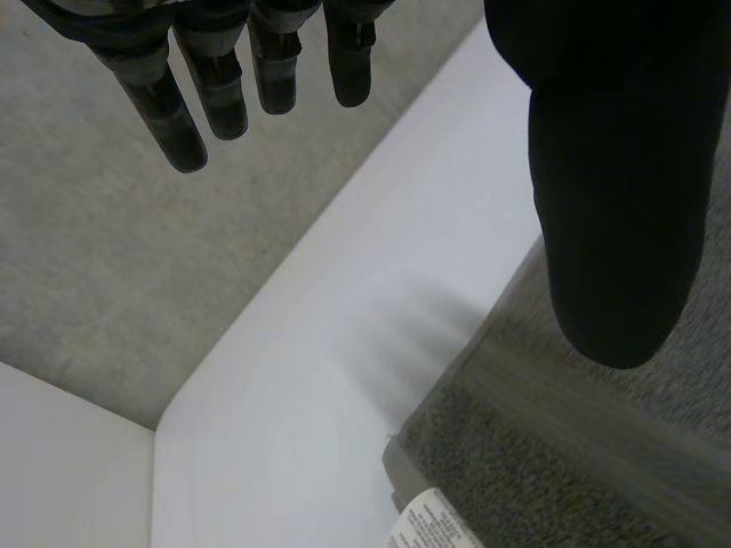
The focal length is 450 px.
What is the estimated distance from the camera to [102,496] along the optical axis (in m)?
0.455

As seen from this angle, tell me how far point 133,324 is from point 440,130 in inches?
18.12

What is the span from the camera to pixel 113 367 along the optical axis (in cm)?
58.8

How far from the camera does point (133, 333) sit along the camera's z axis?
587mm

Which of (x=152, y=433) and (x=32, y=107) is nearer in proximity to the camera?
(x=32, y=107)

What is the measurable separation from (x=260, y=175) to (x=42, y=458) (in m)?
0.399

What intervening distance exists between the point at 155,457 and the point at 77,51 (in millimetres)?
478

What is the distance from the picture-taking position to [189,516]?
416 millimetres

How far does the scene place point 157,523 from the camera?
45.3 cm

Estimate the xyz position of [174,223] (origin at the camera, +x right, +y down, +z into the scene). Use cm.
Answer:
(-24.6, -7.0, 57.1)

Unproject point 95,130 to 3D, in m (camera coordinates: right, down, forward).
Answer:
(-0.313, -0.170, 0.512)

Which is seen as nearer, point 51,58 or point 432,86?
point 51,58

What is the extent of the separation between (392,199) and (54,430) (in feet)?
1.490

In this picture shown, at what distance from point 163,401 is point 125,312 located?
5.48 inches

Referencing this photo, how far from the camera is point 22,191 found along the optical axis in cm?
50.0

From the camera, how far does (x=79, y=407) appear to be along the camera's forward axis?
21.81 inches

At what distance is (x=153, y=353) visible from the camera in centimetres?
60.3

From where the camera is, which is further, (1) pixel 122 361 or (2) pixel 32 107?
(1) pixel 122 361

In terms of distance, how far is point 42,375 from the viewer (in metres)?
0.555

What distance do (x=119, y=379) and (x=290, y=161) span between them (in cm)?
37.2

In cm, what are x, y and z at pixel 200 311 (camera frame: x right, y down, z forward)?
(-22.8, 4.6, 61.3)
